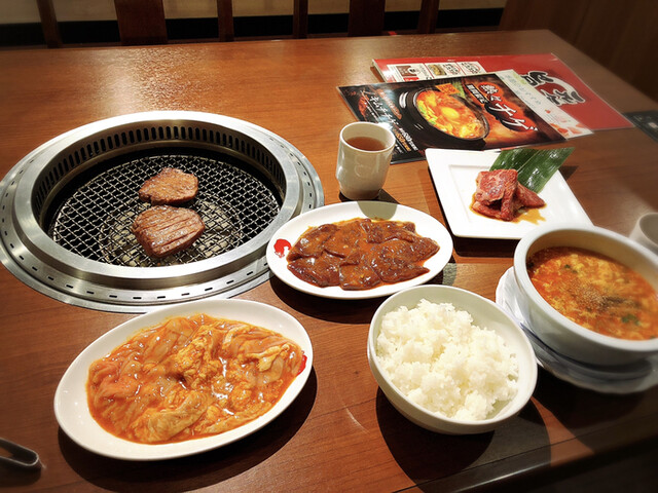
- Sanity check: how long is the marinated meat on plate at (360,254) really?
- 6.0 in
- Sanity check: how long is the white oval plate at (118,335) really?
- 8.2 in
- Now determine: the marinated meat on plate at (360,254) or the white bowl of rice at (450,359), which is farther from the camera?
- The marinated meat on plate
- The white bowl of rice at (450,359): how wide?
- 5.5 in
